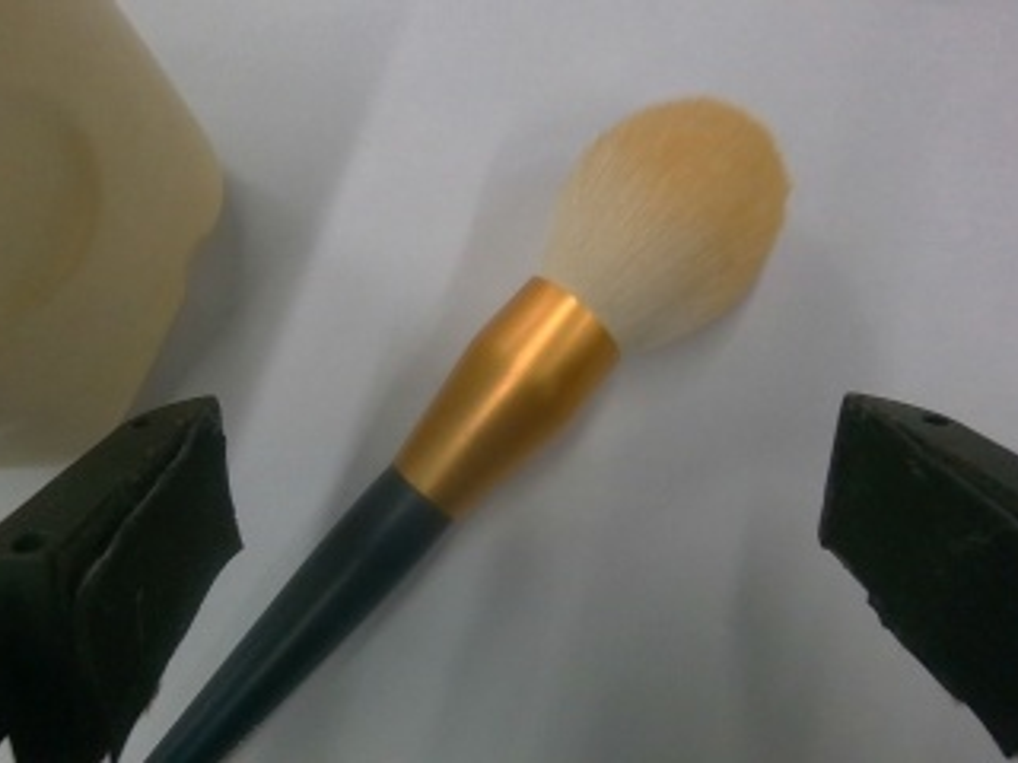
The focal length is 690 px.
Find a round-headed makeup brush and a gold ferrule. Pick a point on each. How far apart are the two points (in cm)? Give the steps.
Round-headed makeup brush: at (666, 217), depth ~ 12.0 cm
Gold ferrule: at (542, 357), depth ~ 12.7 cm
Difference in the image plane ~ 3.2 cm
Depth difference = 12.7 - 12.0 = 0.7 cm
Distance = sqrt(difference in the image plane**2 + depth difference**2) = sqrt(3.2**2 + 0.7**2) = 3.3 cm
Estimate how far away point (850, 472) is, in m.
0.087
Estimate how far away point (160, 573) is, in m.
0.076
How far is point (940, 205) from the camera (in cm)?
15.7
